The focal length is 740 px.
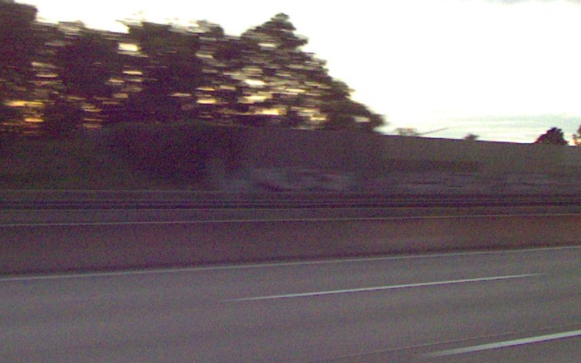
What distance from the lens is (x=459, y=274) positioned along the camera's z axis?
13.5 metres

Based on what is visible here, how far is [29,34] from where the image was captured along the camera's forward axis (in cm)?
4363

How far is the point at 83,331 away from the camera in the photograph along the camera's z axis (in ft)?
24.5

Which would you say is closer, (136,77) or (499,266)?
(499,266)

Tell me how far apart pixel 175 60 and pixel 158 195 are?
14880 mm

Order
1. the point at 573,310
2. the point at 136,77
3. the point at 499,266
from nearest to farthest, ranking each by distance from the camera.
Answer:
the point at 573,310 → the point at 499,266 → the point at 136,77

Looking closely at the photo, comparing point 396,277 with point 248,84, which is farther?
point 248,84

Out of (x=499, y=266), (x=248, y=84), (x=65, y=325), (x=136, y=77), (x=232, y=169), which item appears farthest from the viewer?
(x=248, y=84)

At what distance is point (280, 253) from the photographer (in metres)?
15.7

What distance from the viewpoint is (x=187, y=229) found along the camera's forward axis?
1447 cm

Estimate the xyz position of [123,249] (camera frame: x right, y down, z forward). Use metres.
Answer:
(-3.14, 1.21, 13.55)

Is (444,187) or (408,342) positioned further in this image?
(444,187)

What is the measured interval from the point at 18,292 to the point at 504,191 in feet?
162

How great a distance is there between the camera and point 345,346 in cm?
715

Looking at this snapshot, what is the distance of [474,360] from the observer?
6754mm

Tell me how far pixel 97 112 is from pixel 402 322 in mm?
43084

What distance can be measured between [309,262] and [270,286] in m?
3.80

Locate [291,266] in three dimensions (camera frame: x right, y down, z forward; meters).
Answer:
(-0.01, 1.58, 14.34)

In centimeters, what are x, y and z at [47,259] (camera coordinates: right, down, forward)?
(-427, 131, 1259)

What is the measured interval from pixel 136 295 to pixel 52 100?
124 feet

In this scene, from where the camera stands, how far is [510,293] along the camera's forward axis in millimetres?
11247

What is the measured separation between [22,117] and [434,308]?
38.0 m

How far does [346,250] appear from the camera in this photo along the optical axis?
16.9 meters
